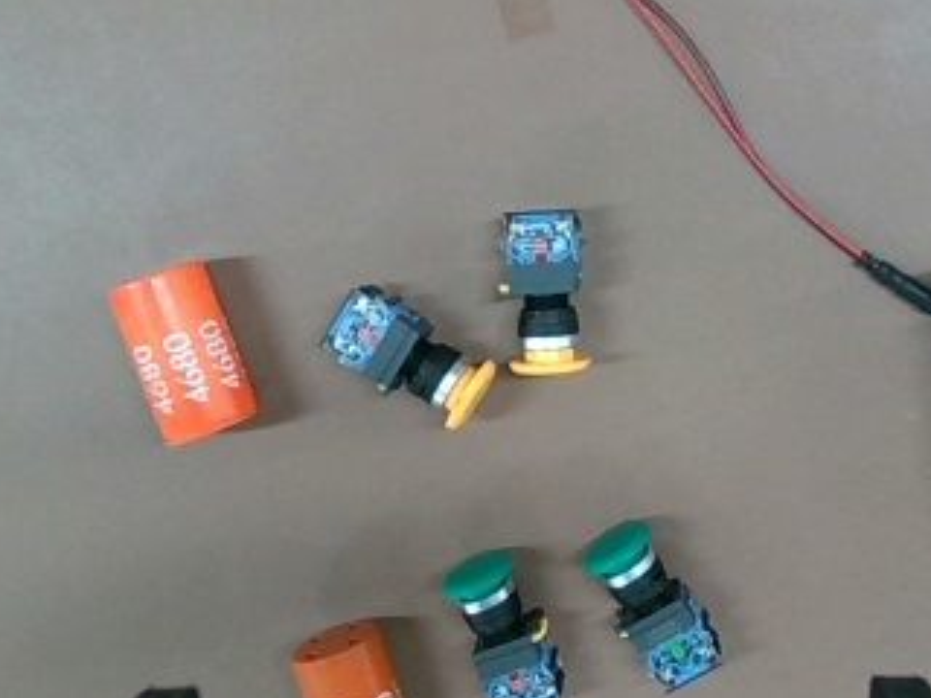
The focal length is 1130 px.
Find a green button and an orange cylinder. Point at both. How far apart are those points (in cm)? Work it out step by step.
Green button: at (621, 548), depth ≈ 54.4 cm
Orange cylinder: at (344, 664), depth ≈ 54.6 cm
Gap in the image plane ≈ 14.6 cm
Depth gap = 54.6 - 54.4 = 0.2 cm
Distance = sqrt(gap in the image plane^2 + depth gap^2) = sqrt(14.6^2 + 0.2^2) = 14.6 cm
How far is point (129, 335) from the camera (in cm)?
53.0
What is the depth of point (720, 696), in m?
0.577
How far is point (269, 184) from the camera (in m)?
0.557
